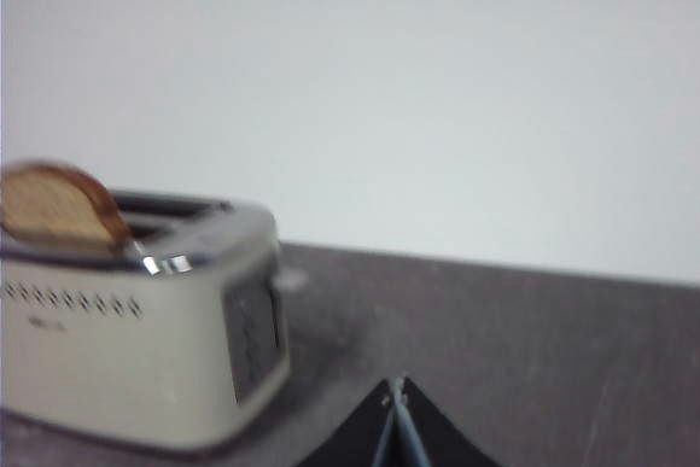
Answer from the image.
whats the distance gripper tips -> the toaster
313 mm.
What's the spacing between the jaw tips and the bread?
378 mm.
